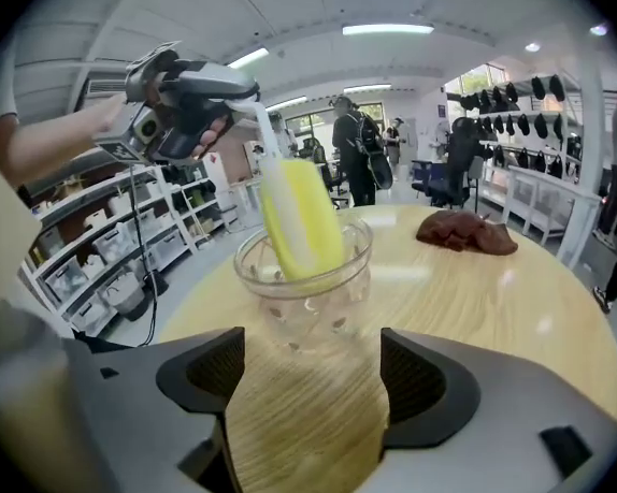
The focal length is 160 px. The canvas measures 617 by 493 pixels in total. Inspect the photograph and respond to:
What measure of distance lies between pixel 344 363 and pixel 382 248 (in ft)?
0.549

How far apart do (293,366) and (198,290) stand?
19.7cm

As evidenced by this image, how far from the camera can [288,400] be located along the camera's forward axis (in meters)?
0.088

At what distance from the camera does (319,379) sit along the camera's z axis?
0.321 ft

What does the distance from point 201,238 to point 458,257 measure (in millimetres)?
2999

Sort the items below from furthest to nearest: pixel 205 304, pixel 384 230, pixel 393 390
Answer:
pixel 384 230
pixel 205 304
pixel 393 390

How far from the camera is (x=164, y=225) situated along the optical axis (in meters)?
1.844

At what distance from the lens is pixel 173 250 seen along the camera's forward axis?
78.94 inches

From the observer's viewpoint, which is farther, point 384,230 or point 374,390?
point 384,230

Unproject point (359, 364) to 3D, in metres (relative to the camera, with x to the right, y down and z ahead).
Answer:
(0.038, 0.088, 0.102)

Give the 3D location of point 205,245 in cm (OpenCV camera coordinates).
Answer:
(-167.4, -2.2, 241.4)

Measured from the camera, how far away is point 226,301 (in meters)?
0.191

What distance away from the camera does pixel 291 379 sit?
0.331ft

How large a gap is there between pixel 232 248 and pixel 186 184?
142.6cm

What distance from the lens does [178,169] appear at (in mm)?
2103

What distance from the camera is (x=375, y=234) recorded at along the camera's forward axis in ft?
0.863

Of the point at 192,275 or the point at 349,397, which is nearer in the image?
the point at 349,397

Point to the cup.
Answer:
(304, 278)
